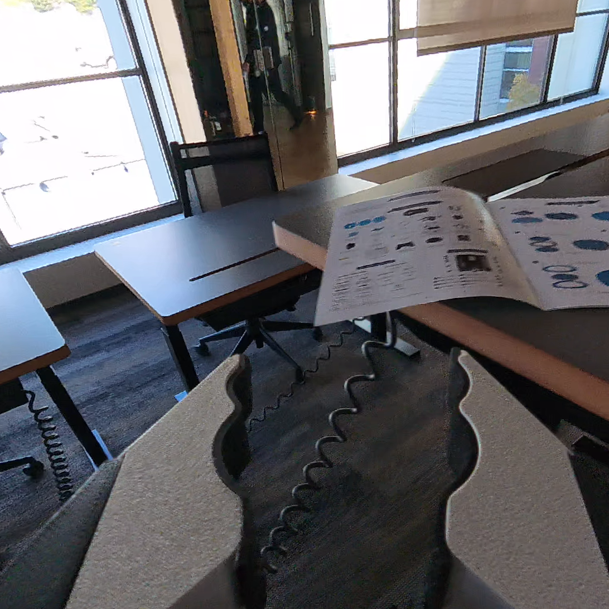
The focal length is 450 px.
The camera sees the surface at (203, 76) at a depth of 287 cm.
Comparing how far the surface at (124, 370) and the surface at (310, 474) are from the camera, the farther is the surface at (124, 370).
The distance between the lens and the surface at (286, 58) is 310 cm.
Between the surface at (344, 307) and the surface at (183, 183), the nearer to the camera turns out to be the surface at (344, 307).
